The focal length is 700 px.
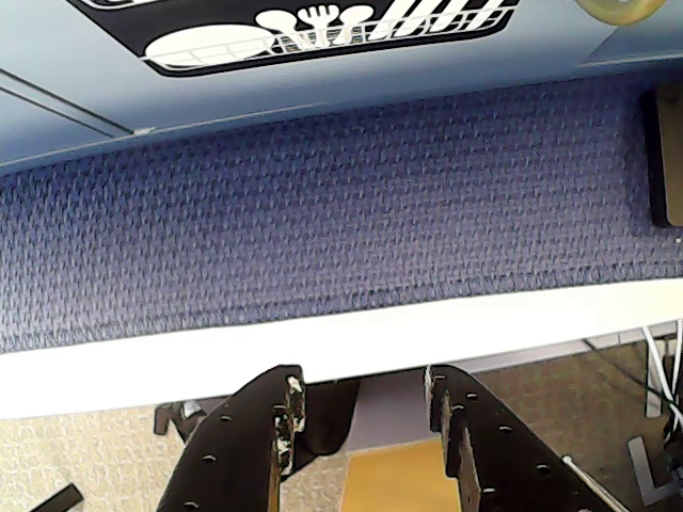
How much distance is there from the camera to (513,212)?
329 mm

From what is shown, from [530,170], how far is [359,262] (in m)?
0.092

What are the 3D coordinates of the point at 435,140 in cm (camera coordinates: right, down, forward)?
(3.2, -5.2, 32.4)

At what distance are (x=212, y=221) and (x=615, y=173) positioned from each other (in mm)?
192

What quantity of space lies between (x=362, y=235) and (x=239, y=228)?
5.8 centimetres

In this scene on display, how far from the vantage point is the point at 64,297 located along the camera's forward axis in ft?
1.096

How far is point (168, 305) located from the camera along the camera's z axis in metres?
0.334

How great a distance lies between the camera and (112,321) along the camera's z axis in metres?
0.335

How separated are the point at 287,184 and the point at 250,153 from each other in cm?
2.2

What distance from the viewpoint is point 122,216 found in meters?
0.328

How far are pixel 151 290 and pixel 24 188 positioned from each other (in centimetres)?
7.9

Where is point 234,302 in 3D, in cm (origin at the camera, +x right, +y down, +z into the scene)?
(-6.3, 2.4, 33.3)

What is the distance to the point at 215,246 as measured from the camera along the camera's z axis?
329 mm

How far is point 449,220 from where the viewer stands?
329 millimetres

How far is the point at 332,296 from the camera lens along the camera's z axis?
1.095ft

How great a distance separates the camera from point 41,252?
0.331 metres

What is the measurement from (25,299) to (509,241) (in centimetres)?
23.8

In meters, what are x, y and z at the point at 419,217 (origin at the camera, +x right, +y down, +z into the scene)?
(0.025, -0.017, 0.328)
